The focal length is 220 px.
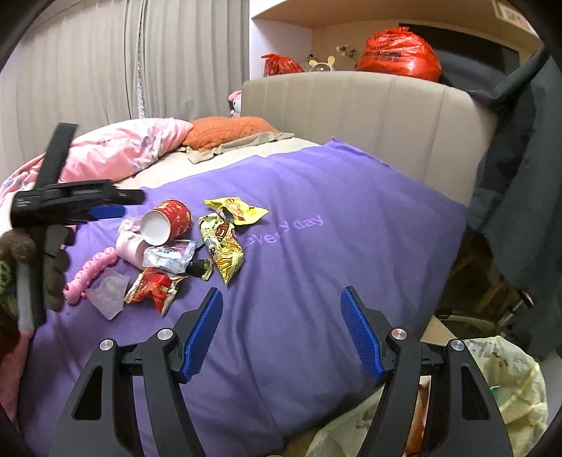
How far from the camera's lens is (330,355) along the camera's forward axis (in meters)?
0.19

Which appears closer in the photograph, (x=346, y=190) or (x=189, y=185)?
(x=346, y=190)

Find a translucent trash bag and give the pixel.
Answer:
[506, 379]

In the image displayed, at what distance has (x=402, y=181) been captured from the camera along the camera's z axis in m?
0.53

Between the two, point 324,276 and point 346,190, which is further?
point 346,190

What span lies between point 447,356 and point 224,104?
2349mm

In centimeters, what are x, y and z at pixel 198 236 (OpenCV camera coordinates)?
(-13.8, 0.1, 34.2)

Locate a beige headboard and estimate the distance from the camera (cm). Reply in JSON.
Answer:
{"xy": [351, 105], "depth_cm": 67.2}

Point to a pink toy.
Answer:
[91,274]

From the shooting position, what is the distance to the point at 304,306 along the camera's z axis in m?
0.23

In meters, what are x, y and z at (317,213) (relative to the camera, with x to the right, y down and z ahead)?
(0.065, -0.041, 0.392)

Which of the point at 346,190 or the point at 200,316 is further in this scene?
the point at 346,190

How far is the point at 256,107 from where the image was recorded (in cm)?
115.9

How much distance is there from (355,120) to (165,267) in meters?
0.77

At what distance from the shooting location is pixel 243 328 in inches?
8.23

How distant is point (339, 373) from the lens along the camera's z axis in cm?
17.3

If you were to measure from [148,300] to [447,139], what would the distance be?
30.36 inches

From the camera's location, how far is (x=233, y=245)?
0.922 ft

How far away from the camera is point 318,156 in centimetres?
68.0

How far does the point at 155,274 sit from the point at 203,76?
214.8cm
